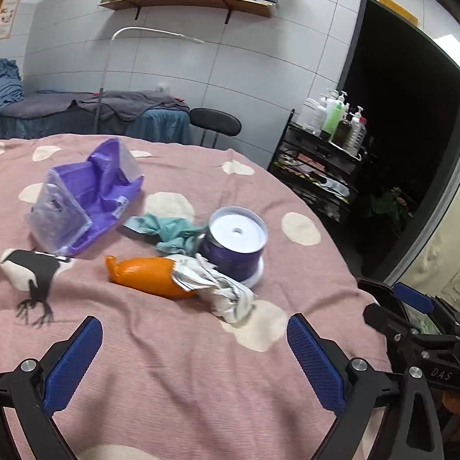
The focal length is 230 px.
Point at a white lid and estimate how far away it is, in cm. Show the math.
Position in the image: (237, 228)
Endpoints: (209, 219), (267, 239)
Size in pixels = sqrt((267 - 209)^2 + (239 - 219)^2) = 61 px
Real size: about 6.4 cm
Distance from the camera = focal length * real size / size in pixels = 230 * 6.4 / 61 = 24.1 cm
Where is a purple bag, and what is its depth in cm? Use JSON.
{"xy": [82, 199], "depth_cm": 20.4}
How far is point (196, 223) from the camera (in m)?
0.306
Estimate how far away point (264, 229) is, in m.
0.244
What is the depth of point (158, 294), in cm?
18.2
